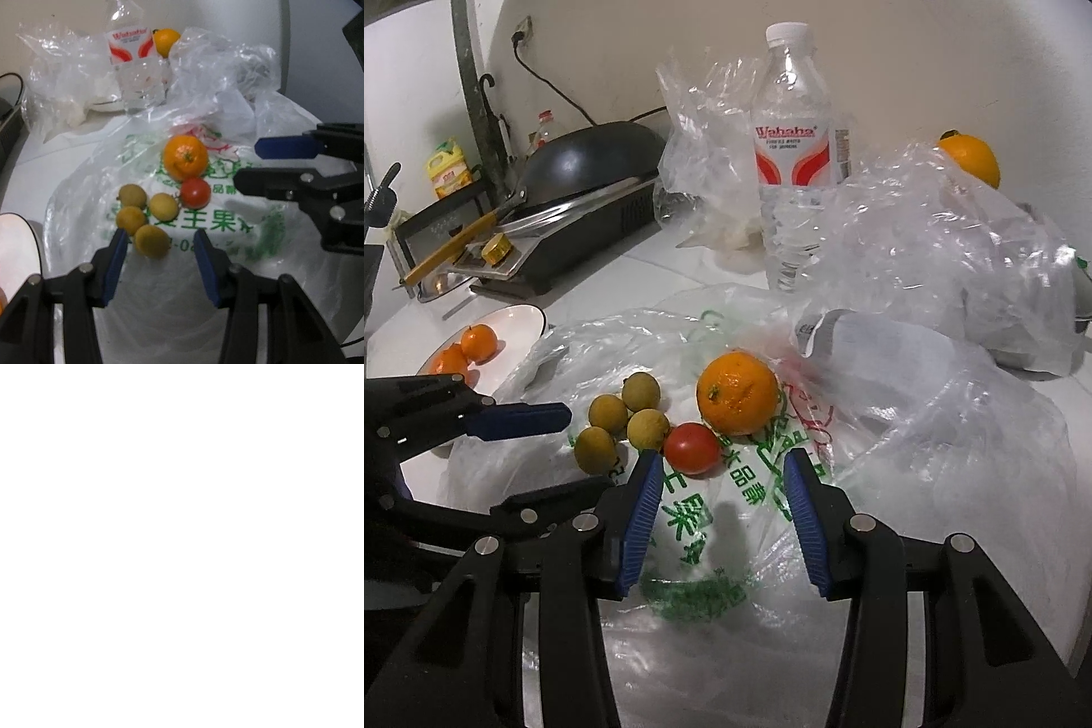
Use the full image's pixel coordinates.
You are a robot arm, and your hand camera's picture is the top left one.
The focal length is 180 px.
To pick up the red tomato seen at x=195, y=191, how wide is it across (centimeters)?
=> My estimate is 2.8cm.
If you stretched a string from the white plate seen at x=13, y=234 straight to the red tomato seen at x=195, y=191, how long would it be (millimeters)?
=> Close to 201mm.
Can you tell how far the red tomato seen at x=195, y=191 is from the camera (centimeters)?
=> 15.0cm.
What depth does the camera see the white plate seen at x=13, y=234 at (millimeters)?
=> Roughly 150mm.
